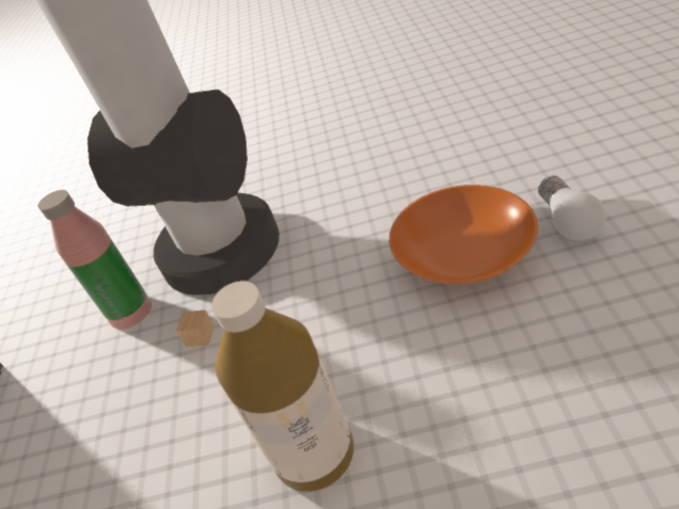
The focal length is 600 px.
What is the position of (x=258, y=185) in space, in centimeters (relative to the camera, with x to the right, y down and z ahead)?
(-10.5, -9.1, 78.0)

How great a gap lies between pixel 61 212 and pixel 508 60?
0.633 m

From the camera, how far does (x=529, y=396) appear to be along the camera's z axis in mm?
471

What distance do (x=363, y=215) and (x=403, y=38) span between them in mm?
452

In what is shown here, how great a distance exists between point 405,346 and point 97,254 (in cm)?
30.7

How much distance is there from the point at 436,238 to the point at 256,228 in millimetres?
192

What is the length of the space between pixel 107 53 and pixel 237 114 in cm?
15.5

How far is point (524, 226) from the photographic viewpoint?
58.0 centimetres

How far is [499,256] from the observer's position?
0.580 m

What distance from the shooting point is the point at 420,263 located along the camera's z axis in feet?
1.946

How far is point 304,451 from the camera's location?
0.420 meters

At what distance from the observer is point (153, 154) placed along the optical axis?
547mm

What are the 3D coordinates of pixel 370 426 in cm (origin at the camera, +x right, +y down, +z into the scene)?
(2.5, 13.7, 48.4)

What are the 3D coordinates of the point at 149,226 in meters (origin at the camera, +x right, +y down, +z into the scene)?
(-0.245, -0.036, 0.771)

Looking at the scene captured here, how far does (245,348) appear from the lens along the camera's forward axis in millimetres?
368

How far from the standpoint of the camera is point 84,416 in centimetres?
56.2

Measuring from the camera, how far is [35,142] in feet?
3.481
